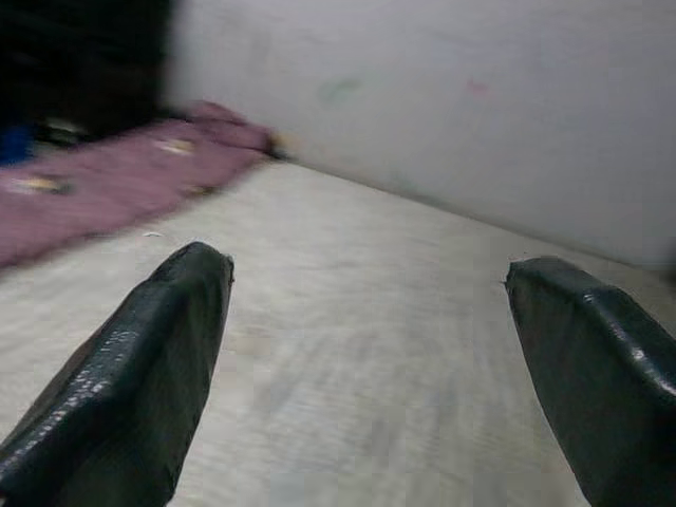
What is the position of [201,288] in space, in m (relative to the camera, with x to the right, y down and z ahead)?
(-0.026, 0.008, 0.082)

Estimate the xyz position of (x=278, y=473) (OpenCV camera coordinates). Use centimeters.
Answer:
(-6.9, 26.6, 50.3)

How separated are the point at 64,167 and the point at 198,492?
3.222 feet

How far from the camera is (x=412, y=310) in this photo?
0.859m

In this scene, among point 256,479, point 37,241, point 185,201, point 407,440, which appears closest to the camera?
point 256,479

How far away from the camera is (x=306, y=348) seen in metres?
0.706

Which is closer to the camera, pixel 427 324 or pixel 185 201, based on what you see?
pixel 427 324

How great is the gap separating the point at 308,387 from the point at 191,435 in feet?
1.898

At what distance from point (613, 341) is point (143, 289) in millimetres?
77

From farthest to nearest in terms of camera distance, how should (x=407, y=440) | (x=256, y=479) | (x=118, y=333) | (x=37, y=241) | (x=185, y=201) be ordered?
(x=185, y=201)
(x=37, y=241)
(x=407, y=440)
(x=256, y=479)
(x=118, y=333)

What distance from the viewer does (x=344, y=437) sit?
56.6 cm

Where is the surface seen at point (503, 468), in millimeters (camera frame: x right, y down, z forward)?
(222, 294, 569)

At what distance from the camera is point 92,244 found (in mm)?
866

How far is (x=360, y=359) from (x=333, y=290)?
195 millimetres

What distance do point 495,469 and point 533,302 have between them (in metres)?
0.575

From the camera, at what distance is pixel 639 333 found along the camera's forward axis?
6.6 cm

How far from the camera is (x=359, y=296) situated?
869mm

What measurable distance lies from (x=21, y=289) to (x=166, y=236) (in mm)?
289

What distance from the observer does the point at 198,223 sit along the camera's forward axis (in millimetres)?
1022

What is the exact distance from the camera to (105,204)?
0.971m

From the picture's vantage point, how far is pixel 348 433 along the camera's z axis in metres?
0.572

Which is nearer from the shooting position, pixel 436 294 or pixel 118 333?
pixel 118 333
